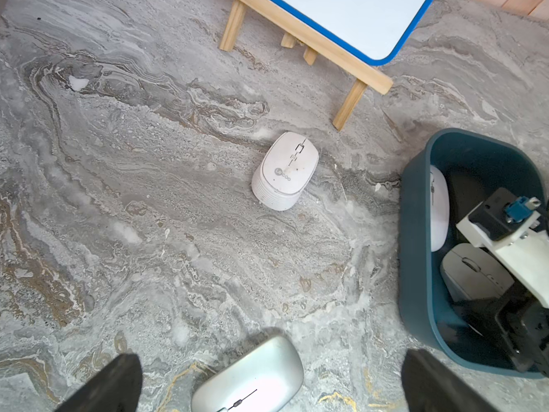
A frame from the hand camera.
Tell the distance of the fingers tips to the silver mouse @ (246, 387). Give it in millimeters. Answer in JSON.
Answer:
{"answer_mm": 199}
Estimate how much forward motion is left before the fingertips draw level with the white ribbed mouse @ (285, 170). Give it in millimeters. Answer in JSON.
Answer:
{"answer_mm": 226}
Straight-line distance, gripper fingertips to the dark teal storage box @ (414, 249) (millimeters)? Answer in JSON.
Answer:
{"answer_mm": 257}
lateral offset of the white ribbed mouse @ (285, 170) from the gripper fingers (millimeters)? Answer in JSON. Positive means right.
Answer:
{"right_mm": 14}
